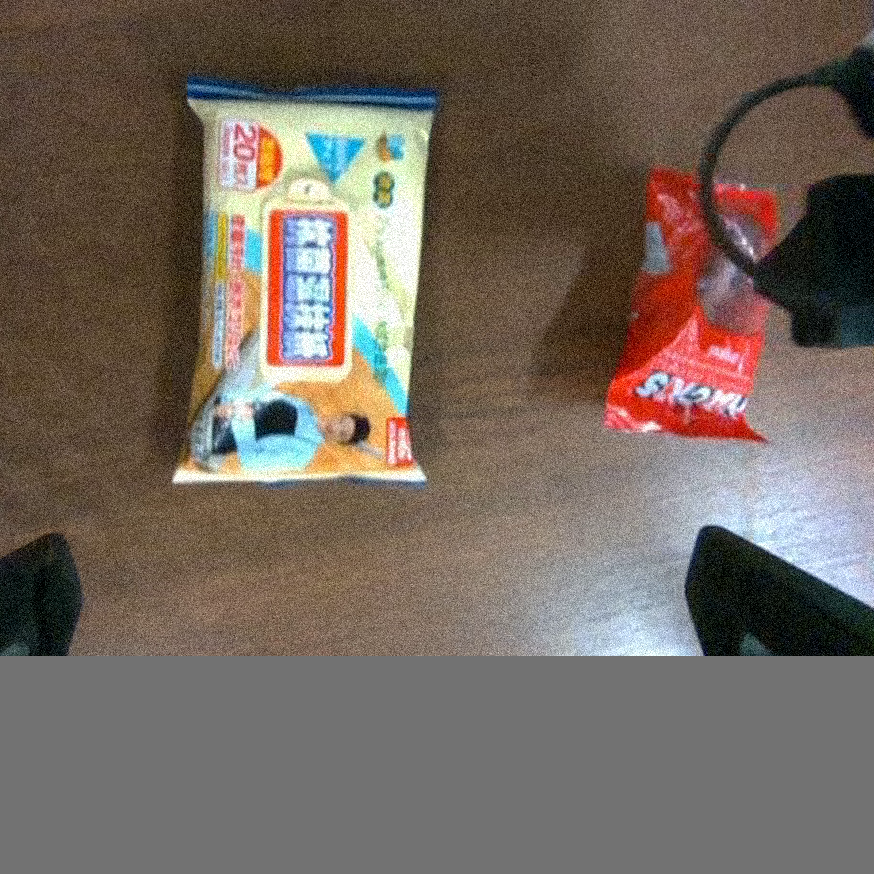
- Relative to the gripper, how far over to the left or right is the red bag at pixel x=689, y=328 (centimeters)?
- Right by 16.8 cm.
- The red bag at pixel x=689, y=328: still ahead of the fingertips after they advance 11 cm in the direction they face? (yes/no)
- Yes.
